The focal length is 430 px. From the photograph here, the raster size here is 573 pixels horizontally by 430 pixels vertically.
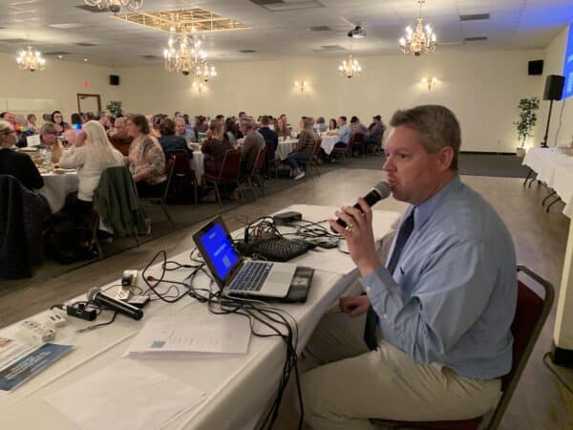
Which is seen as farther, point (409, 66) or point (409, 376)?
point (409, 66)

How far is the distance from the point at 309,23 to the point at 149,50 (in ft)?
19.0

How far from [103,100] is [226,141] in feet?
42.5

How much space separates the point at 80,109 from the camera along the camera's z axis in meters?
16.2

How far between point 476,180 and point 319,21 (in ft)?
14.1

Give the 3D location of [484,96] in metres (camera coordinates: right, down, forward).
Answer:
(6.00, -3.60, 13.16)

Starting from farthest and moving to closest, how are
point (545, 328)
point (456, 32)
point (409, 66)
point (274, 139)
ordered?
point (409, 66), point (456, 32), point (274, 139), point (545, 328)

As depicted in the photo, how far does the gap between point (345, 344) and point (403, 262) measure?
49cm

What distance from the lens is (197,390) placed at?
3.09ft

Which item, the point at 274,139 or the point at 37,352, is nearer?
the point at 37,352

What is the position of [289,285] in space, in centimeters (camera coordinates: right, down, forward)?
(1, 23, 146)

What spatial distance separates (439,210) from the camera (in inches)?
48.6

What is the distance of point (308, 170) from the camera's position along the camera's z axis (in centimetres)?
975

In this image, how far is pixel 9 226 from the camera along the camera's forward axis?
3.24 meters

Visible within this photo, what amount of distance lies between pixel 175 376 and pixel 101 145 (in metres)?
3.41

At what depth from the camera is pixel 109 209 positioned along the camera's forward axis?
3.81m

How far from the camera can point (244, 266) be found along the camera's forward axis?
1651mm

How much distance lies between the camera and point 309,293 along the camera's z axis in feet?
4.78

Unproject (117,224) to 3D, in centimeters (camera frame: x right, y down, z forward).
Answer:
(-150, 8, 388)

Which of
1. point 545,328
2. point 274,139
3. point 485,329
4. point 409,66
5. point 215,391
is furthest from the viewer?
point 409,66

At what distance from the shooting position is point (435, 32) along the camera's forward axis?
9859mm

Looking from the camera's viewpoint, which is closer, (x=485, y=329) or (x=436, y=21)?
(x=485, y=329)

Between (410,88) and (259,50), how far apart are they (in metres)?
4.99
